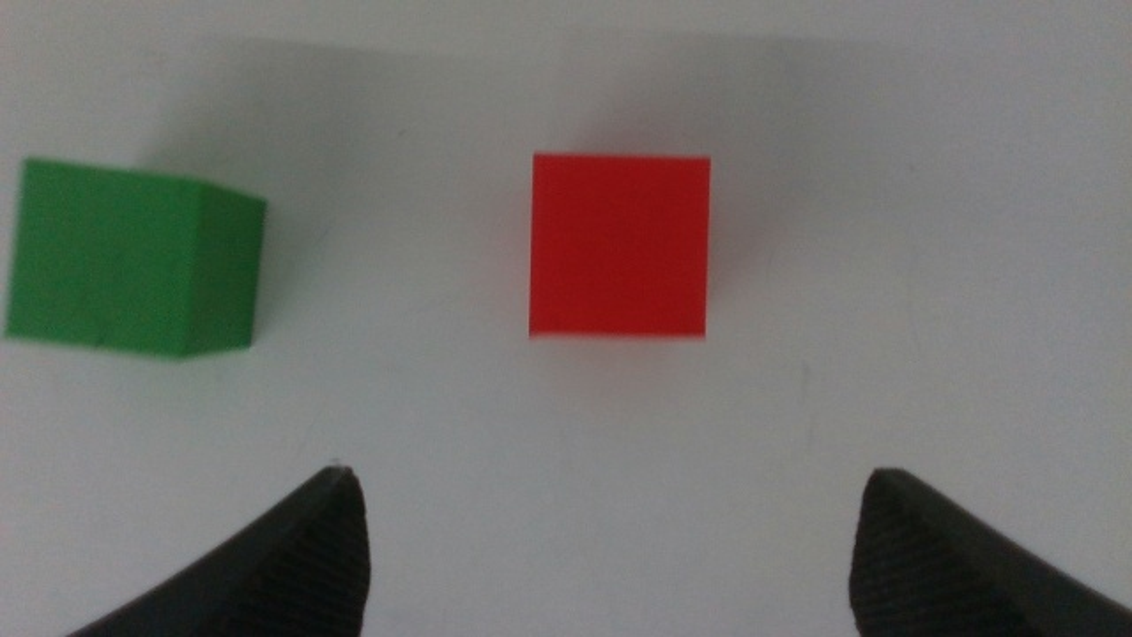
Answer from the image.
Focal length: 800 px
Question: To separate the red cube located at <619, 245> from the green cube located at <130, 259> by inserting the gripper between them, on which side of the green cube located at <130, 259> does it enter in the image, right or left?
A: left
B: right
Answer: B: right

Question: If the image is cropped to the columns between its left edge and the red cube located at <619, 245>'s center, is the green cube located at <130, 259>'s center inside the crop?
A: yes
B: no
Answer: A: yes

